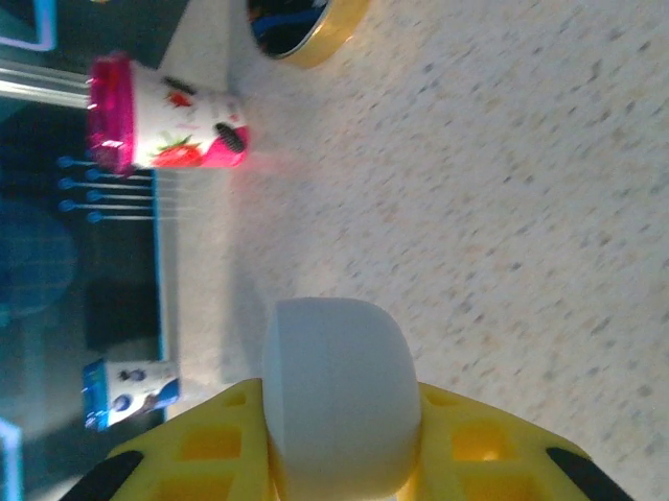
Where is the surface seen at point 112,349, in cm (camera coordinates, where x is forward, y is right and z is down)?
(69.7, -38.4, 16.2)

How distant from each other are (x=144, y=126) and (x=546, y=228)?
0.27 metres

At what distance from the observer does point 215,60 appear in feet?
1.38

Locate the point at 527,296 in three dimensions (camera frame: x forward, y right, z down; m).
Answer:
(0.145, 0.068, 0.015)

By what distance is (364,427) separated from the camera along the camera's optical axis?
0.07m

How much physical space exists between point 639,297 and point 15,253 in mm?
784

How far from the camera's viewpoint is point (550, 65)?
136 millimetres

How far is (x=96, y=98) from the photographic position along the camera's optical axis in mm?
294

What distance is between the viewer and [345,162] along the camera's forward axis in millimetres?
235

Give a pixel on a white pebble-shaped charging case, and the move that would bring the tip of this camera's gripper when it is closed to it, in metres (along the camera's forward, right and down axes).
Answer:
(340, 376), offset (-0.025, -0.001, -0.014)

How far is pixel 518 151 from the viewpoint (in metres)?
0.15

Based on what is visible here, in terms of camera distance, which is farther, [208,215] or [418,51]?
[208,215]

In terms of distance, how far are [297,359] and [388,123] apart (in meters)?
0.16

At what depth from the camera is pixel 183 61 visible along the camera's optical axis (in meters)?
0.53

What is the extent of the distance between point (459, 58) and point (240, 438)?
0.535 ft

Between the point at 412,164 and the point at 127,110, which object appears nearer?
the point at 412,164

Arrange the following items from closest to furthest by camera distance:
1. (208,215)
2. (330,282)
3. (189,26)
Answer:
(330,282)
(208,215)
(189,26)

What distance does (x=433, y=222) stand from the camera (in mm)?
181
